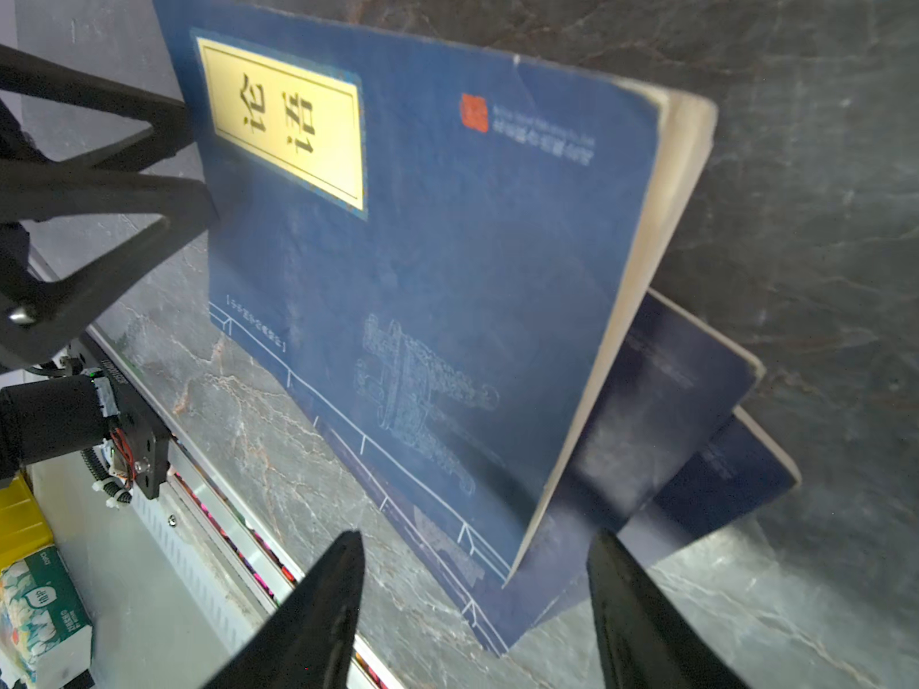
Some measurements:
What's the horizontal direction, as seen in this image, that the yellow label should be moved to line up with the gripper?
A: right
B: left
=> A: right
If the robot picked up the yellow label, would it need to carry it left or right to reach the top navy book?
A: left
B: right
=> B: right
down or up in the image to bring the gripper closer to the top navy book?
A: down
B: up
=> B: up
